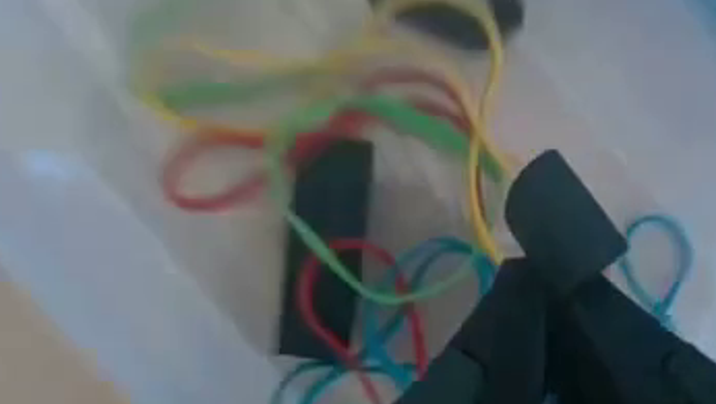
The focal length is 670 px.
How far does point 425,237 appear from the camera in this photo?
0.194 meters

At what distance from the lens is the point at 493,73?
19.3 cm

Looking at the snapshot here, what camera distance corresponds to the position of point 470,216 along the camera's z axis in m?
0.194

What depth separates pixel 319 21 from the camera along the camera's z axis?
19.7 cm

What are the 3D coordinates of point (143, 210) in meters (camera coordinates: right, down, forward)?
(-0.058, 0.002, 0.197)

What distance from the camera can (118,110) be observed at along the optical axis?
19.8 centimetres

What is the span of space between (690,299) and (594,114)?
63mm

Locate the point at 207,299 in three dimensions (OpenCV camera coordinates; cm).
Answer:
(-4.1, 2.7, 19.7)

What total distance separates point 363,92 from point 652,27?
3.58 inches

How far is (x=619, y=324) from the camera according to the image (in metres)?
0.077

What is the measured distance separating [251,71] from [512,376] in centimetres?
14.8

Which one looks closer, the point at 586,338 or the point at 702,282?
the point at 586,338

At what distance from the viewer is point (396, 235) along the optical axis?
0.637ft

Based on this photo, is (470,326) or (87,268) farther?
(87,268)

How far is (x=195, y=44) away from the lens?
7.80 inches

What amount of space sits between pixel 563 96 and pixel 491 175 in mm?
33

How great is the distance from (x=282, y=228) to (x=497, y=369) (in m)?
0.132

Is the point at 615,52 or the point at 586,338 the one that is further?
the point at 615,52

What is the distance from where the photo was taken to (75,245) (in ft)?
0.649

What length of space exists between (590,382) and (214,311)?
144 millimetres

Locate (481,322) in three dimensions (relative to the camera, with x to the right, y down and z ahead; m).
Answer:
(0.015, 0.014, 0.080)
